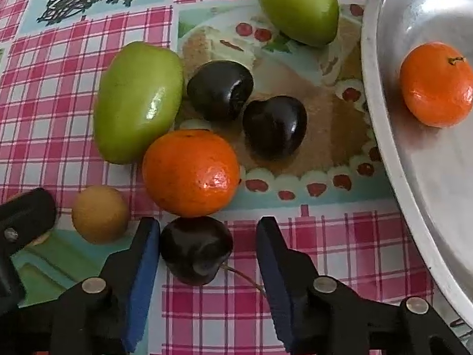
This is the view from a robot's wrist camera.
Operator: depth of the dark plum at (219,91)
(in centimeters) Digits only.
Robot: 13.1
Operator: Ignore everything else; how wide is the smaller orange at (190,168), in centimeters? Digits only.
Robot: 3.6
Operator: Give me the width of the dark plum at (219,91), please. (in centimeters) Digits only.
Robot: 2.5
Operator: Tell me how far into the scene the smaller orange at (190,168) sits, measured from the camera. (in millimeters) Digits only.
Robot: 111
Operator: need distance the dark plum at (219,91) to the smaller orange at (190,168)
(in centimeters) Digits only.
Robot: 3.8
